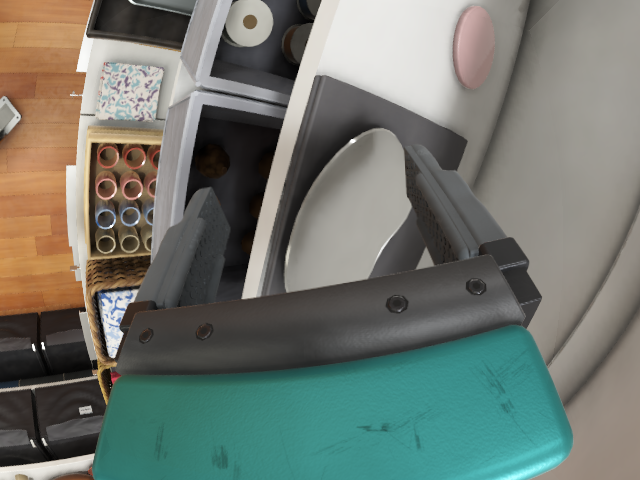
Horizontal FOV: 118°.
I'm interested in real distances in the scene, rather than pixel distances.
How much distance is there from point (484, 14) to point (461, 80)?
0.086m

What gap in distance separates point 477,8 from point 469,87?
0.089 metres

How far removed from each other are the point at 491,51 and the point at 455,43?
0.277 feet

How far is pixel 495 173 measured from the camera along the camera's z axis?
0.391 meters

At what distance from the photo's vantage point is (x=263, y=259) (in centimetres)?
22.6

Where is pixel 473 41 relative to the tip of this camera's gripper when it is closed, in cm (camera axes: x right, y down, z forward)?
(16.0, -17.6, 9.1)

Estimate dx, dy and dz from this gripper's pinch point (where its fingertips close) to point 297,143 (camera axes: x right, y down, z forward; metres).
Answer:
(-0.010, -0.036, 0.038)

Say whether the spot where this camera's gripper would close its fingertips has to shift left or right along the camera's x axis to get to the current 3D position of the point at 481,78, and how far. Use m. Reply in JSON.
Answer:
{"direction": "right", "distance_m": 0.186}

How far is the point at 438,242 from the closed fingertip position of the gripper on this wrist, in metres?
0.069

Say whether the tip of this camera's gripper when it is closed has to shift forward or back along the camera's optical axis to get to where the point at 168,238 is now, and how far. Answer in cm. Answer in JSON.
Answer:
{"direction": "back", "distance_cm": 3.4}

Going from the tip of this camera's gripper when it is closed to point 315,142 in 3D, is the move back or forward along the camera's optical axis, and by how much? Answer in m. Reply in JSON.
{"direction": "forward", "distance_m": 0.038}

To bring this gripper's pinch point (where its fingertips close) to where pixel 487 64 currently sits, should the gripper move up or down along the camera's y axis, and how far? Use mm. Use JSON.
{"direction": "up", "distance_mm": 175}

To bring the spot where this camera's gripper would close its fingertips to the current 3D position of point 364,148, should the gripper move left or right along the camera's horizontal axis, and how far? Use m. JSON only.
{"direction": "right", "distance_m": 0.035}

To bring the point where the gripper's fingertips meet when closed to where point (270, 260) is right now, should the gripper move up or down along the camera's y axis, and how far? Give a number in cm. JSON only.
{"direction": "down", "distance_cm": 4.0}

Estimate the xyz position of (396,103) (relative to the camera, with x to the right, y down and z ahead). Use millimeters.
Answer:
(62, -111, 231)

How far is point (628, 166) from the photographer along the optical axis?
0.802ft

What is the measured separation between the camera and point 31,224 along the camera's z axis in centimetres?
83.5

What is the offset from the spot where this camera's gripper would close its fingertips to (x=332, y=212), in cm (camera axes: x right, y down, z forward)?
(1.4, 0.5, 7.6)

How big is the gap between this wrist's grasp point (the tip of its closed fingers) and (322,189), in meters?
0.051

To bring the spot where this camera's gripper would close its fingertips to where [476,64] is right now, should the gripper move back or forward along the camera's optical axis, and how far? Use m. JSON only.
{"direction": "forward", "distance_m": 0.113}
